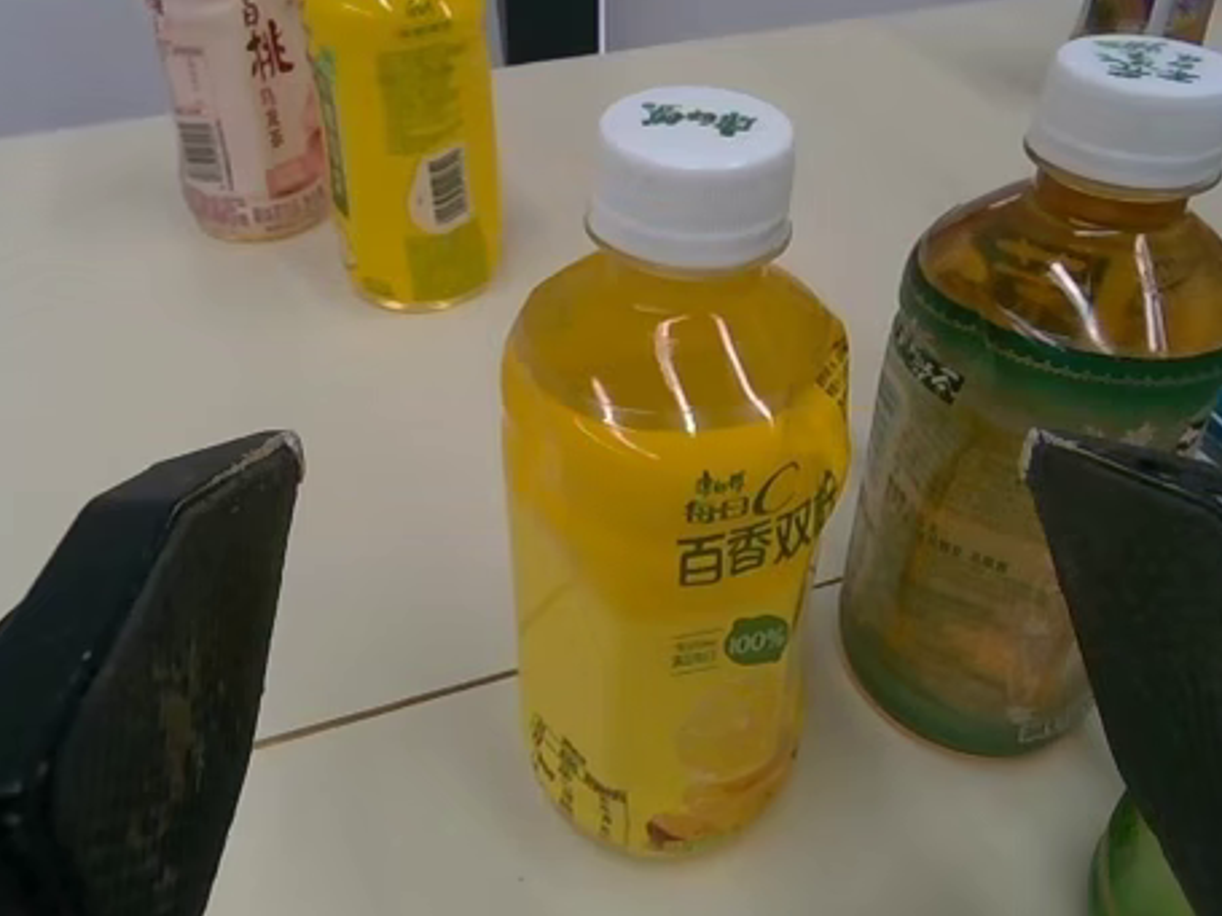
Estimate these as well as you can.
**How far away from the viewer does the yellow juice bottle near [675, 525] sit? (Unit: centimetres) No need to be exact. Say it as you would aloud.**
seventeen centimetres

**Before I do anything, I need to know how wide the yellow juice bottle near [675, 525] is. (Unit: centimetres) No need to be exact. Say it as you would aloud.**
six centimetres

